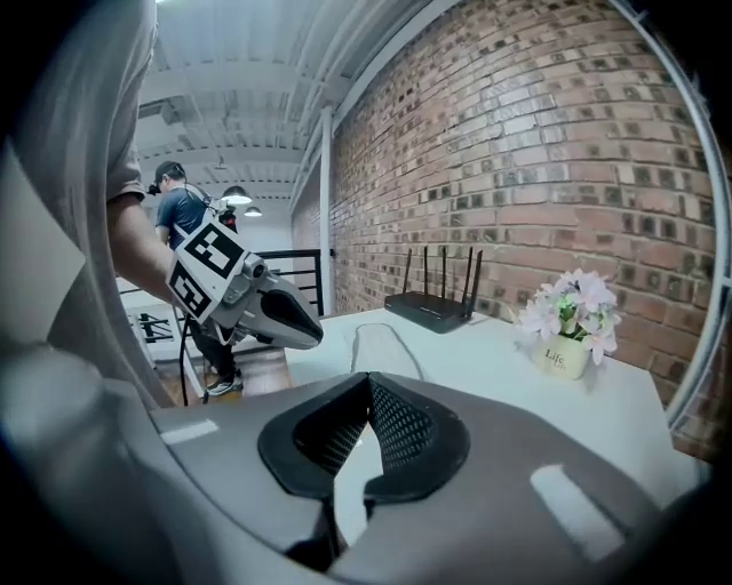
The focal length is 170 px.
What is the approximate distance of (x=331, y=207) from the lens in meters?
1.850

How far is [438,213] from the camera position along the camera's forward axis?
66.2 cm

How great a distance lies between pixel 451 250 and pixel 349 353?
1.796ft

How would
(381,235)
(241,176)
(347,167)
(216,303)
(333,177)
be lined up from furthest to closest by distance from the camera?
(241,176) → (333,177) → (347,167) → (381,235) → (216,303)

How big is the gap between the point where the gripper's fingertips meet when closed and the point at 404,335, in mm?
345

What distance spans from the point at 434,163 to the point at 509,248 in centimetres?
48.5

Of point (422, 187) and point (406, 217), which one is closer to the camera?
point (422, 187)

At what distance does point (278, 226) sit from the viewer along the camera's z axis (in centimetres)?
404.0

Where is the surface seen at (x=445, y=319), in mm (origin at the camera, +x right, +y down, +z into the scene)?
(199, 79, 421)

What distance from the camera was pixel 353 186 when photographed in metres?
1.312

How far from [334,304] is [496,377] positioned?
183.1 centimetres

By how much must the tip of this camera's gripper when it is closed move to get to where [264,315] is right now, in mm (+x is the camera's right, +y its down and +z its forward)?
(-115, -21, 78)

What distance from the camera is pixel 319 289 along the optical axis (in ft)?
6.290

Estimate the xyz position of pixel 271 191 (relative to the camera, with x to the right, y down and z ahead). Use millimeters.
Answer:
(-2479, -2500, 3754)

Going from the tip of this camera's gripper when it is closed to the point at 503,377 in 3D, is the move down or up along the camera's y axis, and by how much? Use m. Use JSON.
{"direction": "down", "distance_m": 0.109}

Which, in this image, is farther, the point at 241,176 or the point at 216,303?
the point at 241,176

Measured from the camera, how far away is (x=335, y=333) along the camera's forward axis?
1.447 ft

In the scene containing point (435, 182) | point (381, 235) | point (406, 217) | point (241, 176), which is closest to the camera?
point (435, 182)

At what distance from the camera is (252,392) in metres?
1.057

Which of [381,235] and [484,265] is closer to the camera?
[484,265]

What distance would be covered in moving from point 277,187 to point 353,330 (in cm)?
485.8

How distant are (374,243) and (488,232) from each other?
29.22 inches

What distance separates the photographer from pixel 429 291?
0.763m

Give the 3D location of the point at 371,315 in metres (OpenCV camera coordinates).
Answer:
(0.009, 0.089, 0.560)

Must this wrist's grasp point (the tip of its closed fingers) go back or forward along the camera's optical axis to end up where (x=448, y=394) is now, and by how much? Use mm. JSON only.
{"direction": "back", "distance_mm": 31}

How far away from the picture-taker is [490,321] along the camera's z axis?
0.480 meters

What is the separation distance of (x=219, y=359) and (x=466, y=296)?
5.237ft
